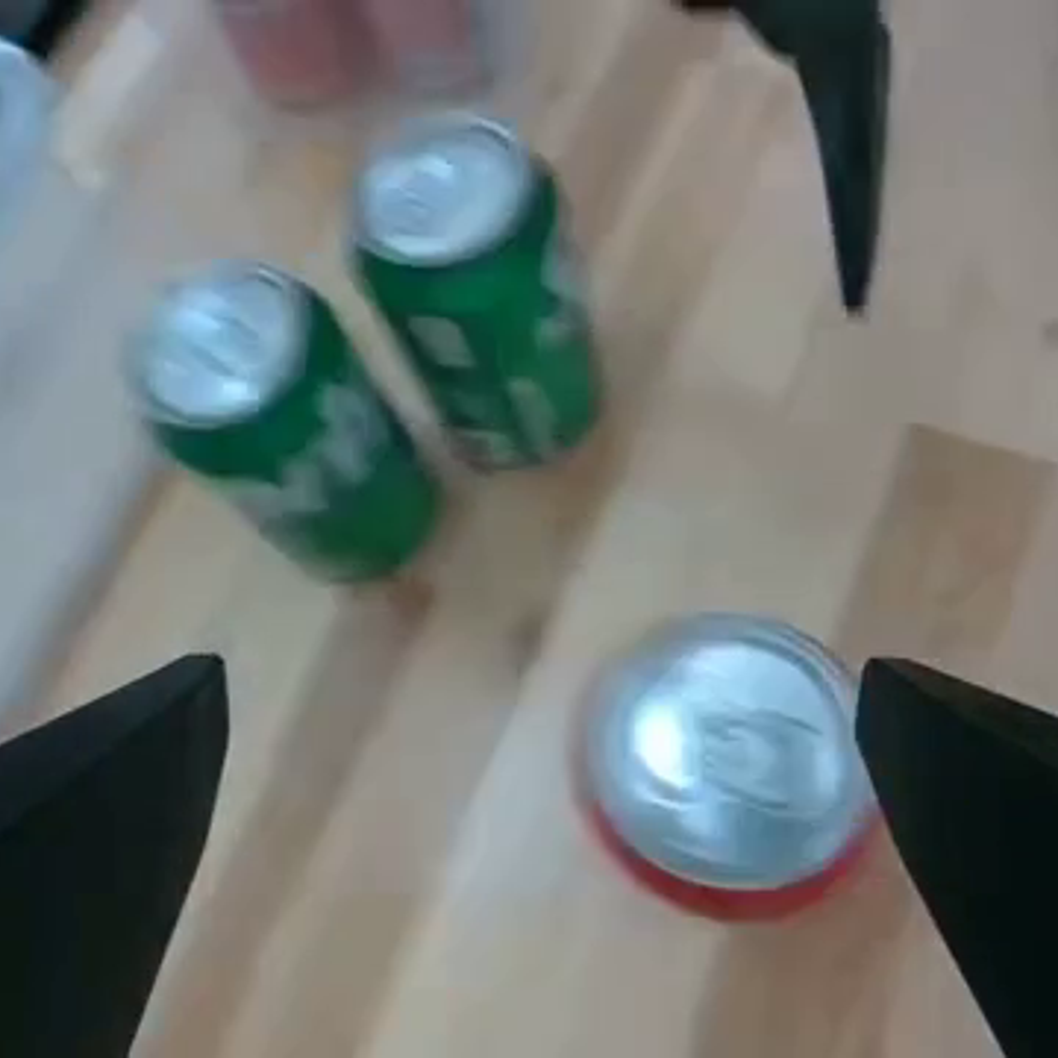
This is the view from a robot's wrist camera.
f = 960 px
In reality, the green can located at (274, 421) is 56 mm wide.
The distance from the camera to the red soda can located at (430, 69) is 432 mm.
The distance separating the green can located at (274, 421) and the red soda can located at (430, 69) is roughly 254 mm.
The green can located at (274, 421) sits 260 mm from the camera.
